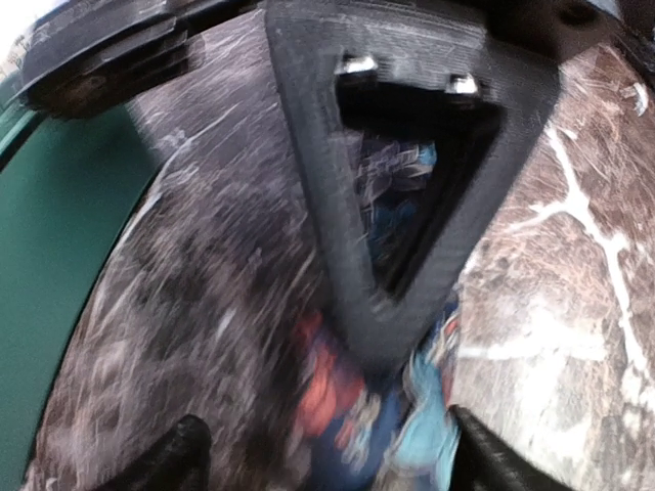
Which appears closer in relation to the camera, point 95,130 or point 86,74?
point 86,74

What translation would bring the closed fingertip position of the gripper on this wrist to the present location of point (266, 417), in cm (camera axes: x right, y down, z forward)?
(-2.0, 0.3, 1.5)

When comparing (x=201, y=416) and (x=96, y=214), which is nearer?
(x=201, y=416)

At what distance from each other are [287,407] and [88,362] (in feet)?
0.307

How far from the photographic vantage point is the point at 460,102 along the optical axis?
0.063 m

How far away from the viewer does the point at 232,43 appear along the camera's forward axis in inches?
11.27

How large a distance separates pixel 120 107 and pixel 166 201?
0.055 meters

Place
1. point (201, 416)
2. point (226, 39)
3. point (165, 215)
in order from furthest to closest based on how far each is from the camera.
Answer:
point (226, 39) → point (165, 215) → point (201, 416)

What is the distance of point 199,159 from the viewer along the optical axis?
189 mm

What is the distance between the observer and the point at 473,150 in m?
0.070

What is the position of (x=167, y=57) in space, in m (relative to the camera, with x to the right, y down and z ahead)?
(-0.040, -0.049, 0.077)

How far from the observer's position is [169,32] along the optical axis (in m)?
0.067

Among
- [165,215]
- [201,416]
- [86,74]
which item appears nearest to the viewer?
[86,74]

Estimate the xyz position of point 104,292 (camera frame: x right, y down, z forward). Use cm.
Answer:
(-10.3, 2.2, 14.7)

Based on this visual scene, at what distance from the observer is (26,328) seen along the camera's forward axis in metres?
0.105

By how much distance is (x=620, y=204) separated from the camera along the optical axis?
0.420 feet

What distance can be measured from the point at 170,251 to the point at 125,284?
0.028 m

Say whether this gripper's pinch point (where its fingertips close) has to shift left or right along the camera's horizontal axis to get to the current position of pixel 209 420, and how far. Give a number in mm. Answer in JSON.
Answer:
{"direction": "left", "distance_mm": 41}

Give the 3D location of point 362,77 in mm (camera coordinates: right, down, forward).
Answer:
(8, -32, 60)

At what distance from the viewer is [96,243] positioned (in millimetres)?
145

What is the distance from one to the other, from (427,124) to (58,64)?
3.69 inches

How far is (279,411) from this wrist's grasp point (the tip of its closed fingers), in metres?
0.022

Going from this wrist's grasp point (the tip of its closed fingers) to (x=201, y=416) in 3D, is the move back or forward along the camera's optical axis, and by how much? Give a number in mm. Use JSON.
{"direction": "forward", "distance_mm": 17}

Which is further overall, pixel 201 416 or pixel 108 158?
pixel 108 158

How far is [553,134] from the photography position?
0.524 feet

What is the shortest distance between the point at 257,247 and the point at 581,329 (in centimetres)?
13.5

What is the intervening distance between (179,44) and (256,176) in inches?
3.93
